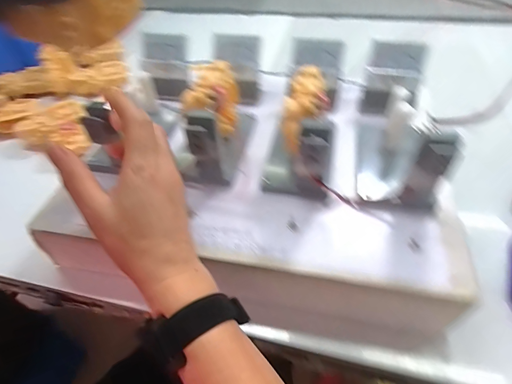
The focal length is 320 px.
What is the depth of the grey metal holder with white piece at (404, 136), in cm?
33.2
